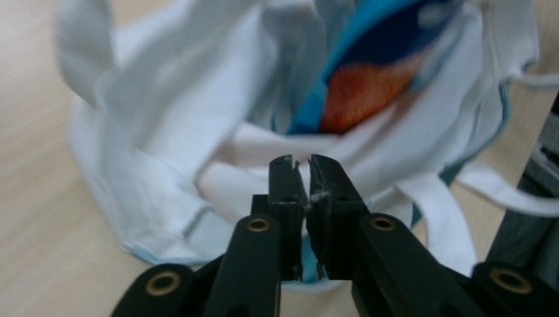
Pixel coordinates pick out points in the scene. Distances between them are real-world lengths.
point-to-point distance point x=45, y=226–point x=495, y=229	30.7 cm.
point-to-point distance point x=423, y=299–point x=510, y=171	27.6 cm.
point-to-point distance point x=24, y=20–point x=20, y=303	18.7 cm.
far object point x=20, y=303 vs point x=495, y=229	Point x=495, y=229.
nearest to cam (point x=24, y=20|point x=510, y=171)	Point x=24, y=20.
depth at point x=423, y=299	4.8 cm.
